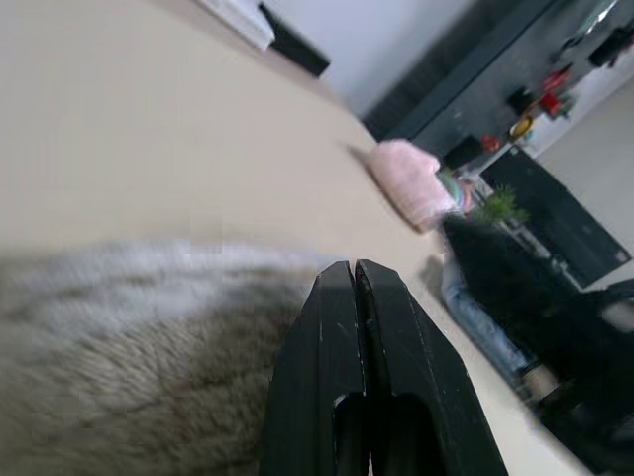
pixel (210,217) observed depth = 18 cm
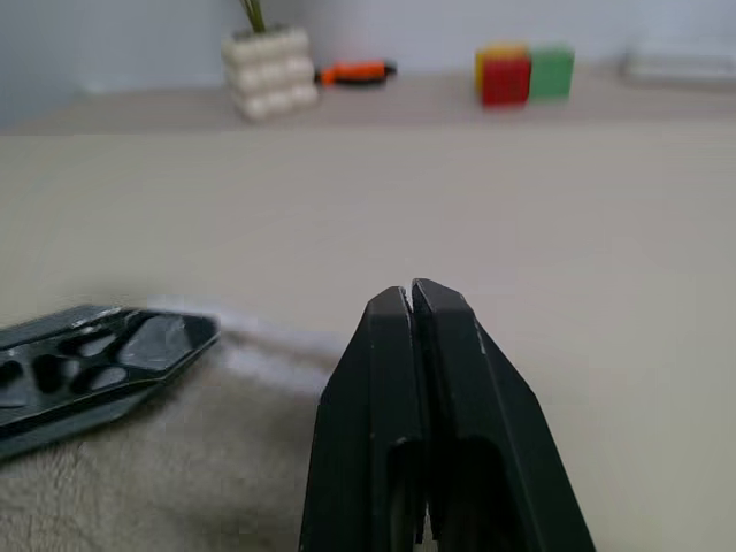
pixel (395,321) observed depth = 8 cm
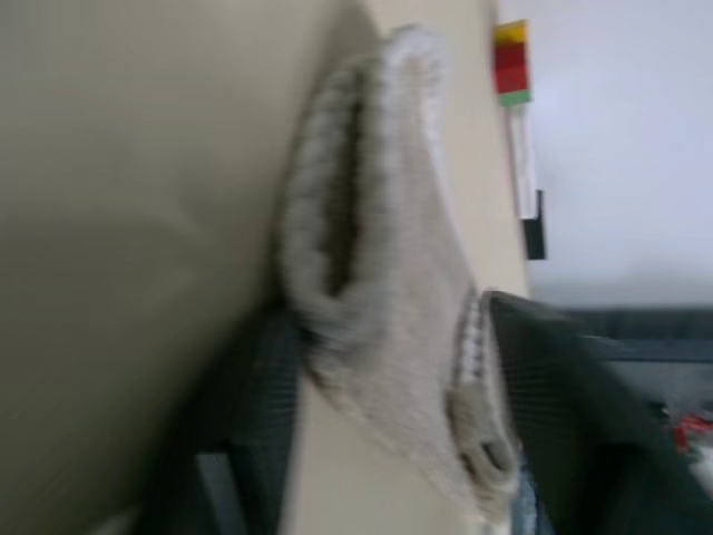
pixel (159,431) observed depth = 7 cm
